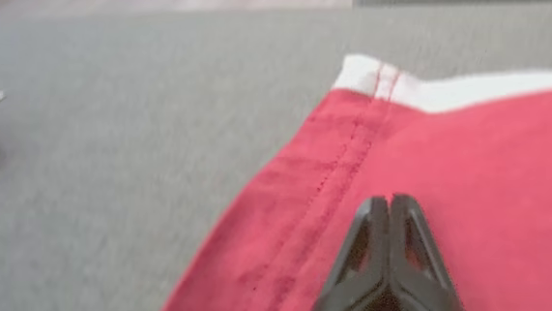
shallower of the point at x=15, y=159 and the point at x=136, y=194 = the point at x=136, y=194
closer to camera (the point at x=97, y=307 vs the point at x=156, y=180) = the point at x=97, y=307
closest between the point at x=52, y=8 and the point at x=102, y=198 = the point at x=102, y=198
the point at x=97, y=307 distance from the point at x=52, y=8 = 61.1 inches
